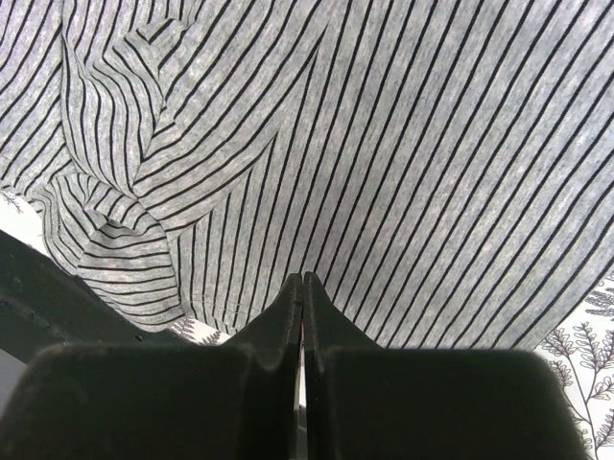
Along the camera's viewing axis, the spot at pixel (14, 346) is 273mm out.
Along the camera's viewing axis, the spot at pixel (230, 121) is 141mm out.
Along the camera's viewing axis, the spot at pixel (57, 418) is 30mm out.
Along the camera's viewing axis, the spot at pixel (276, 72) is 128mm out.
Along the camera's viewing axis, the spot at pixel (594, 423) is 161mm out.
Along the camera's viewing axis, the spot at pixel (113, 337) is 234mm out.
